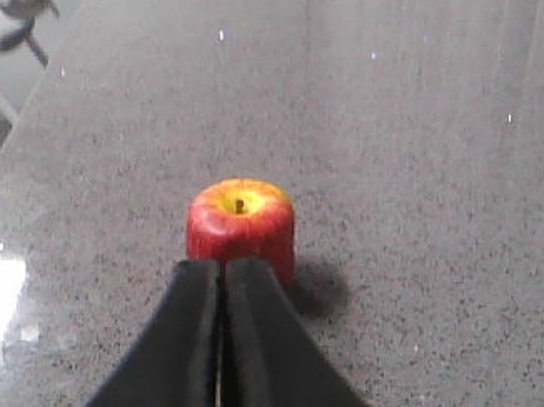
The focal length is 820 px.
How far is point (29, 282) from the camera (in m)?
0.524
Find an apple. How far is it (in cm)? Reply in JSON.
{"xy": [242, 216], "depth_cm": 46.9}
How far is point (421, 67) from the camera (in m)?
0.818
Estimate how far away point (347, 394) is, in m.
0.087
